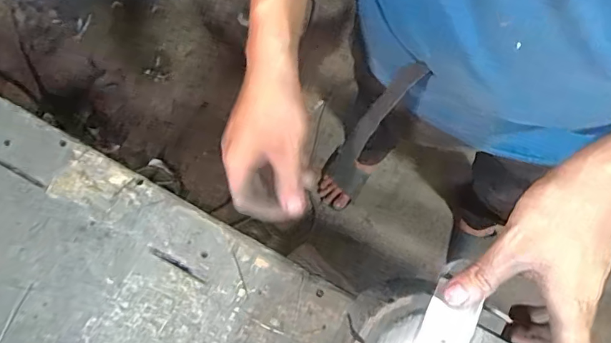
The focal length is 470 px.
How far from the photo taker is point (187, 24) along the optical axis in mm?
1469

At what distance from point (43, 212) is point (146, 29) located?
42.74 inches

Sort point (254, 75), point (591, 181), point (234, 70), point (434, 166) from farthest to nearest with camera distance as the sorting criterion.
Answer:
point (234, 70) → point (434, 166) → point (254, 75) → point (591, 181)

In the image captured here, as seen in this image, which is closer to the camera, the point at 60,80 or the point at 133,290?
the point at 133,290

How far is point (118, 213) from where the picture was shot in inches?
20.07

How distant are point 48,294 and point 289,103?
324mm

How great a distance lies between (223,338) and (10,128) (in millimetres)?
326

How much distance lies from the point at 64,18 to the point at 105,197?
115.8 centimetres

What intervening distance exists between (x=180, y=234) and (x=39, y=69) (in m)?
1.22

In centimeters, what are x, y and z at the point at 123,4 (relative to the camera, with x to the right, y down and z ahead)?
(-55.0, -51.1, 142.1)

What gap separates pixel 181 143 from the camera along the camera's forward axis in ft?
4.68

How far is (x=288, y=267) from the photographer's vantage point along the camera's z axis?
0.50 metres

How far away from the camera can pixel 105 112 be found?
141.4 centimetres

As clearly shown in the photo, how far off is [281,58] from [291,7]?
0.155 ft

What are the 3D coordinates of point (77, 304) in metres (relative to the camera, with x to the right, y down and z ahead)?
(-0.228, 0.132, 0.497)

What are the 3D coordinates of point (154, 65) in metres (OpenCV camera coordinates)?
(-0.463, -0.329, 1.455)

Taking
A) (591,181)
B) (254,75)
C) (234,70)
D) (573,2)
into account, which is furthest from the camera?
(234,70)

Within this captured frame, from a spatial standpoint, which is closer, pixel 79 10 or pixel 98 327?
pixel 98 327

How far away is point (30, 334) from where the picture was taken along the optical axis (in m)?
0.49

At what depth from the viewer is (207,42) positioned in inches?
57.21

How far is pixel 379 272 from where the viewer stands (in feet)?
4.49

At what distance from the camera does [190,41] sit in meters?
1.46

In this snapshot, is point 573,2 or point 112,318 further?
point 112,318
